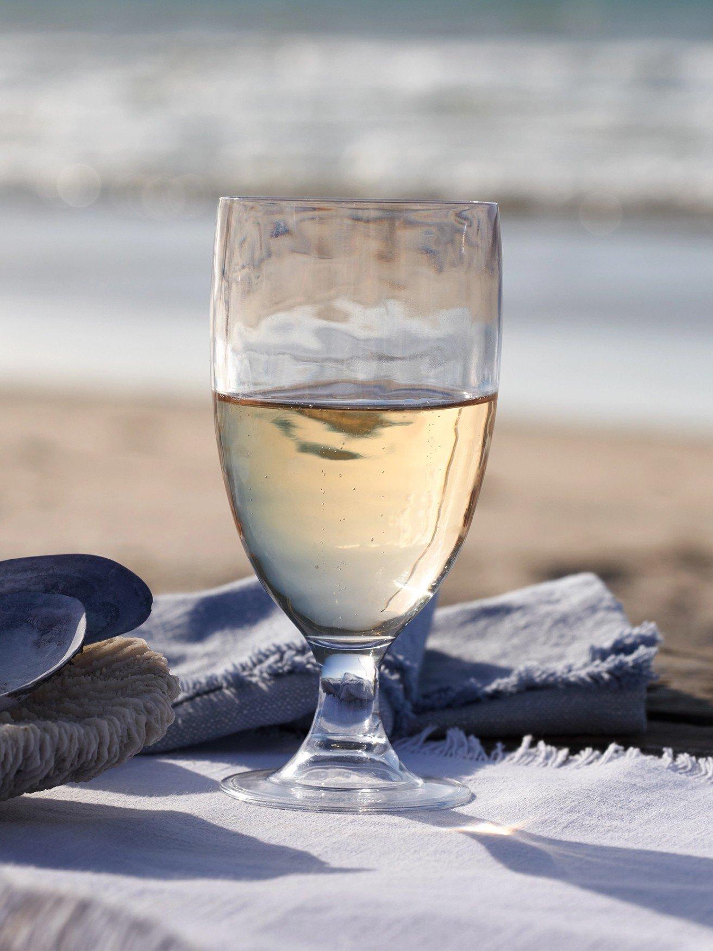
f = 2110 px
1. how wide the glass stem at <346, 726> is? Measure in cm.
2.0 centimetres
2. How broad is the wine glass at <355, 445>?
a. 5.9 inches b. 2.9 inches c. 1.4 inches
b
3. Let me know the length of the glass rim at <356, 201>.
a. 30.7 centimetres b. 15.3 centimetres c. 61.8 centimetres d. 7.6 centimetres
d
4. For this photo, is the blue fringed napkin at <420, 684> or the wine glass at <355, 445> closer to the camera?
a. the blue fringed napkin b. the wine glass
b
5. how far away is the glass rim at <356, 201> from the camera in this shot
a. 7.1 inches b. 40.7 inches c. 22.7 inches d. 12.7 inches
c
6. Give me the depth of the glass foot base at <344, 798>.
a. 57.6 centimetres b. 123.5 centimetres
a
